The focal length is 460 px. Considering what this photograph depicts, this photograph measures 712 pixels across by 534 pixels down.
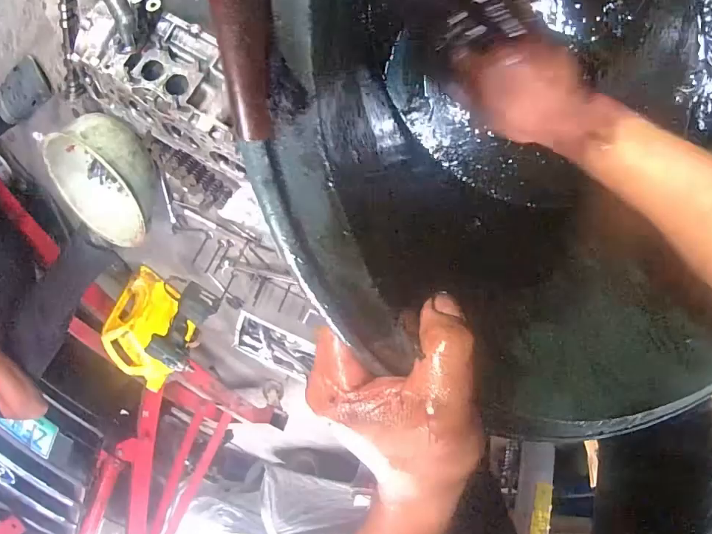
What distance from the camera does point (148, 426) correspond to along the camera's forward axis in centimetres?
154.6

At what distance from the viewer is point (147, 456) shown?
4.839 ft

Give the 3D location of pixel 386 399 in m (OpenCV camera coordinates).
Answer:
(0.011, 0.057, 0.188)

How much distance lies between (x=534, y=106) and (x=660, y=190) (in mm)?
110

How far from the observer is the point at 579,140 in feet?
0.94

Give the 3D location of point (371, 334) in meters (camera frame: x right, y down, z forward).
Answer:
(0.006, 0.027, 0.180)

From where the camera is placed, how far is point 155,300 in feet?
4.10

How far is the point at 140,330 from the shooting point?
4.036ft

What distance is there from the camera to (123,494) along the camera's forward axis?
4.684 ft

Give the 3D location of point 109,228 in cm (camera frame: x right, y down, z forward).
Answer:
(-60.7, -7.4, 98.7)

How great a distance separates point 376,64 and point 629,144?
0.21 metres

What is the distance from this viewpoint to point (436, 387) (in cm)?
18.1

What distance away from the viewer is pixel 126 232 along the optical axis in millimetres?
919

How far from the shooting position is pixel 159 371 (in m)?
1.24
